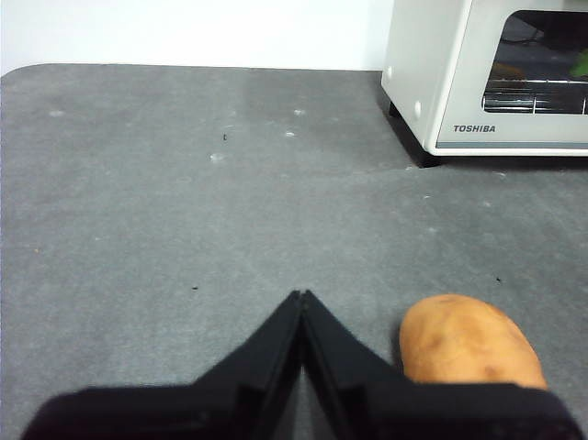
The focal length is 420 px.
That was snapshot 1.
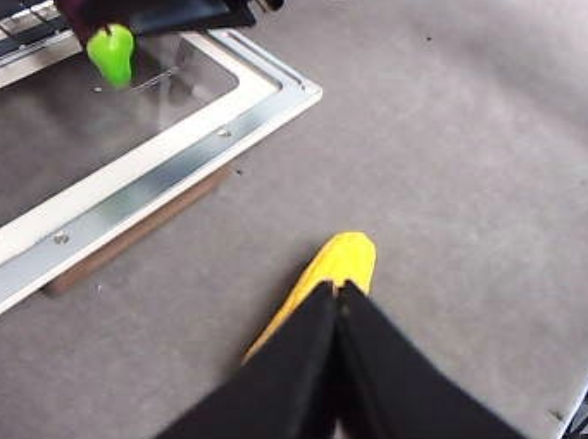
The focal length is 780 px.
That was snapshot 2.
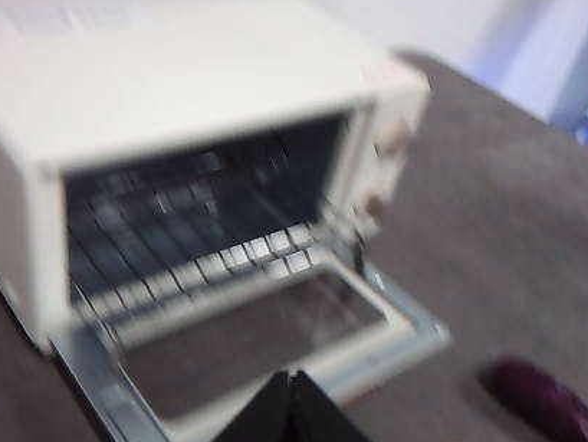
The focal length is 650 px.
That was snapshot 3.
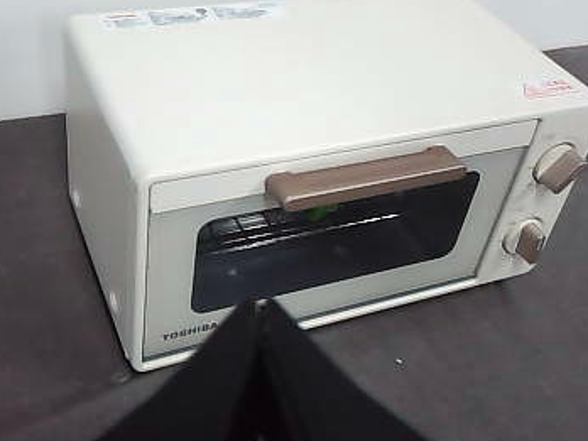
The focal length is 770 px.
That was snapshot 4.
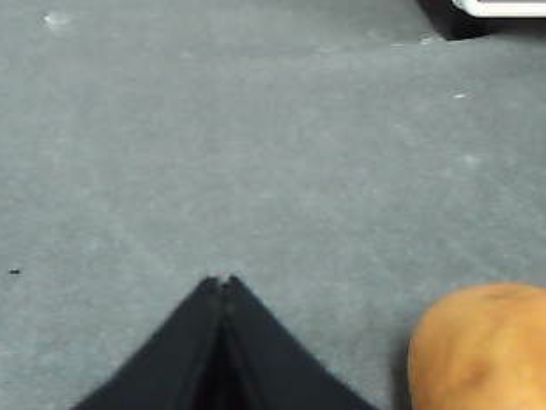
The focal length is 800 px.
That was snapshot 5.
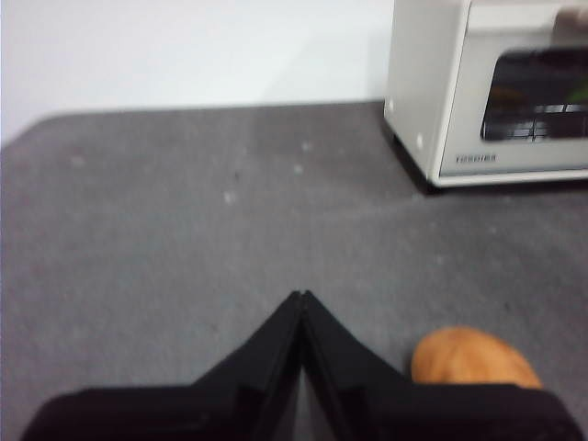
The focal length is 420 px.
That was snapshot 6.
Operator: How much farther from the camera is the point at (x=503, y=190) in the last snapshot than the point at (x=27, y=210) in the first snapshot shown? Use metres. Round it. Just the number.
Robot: 0.12
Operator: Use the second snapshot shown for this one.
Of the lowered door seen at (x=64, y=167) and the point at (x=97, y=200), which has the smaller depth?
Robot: point at (x=97, y=200)
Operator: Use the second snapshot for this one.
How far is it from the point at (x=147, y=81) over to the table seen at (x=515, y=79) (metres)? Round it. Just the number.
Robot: 0.31
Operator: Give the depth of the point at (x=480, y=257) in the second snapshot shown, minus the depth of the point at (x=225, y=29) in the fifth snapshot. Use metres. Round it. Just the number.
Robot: 0.09
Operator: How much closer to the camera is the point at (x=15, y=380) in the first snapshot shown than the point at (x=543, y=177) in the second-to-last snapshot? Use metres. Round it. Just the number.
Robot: 0.13
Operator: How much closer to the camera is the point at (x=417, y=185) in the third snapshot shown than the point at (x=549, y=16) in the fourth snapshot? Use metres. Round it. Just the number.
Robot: 0.24
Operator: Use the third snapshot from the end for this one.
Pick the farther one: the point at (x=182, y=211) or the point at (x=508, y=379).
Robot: point at (x=508, y=379)
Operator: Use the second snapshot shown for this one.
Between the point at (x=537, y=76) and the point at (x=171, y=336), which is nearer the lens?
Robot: point at (x=171, y=336)
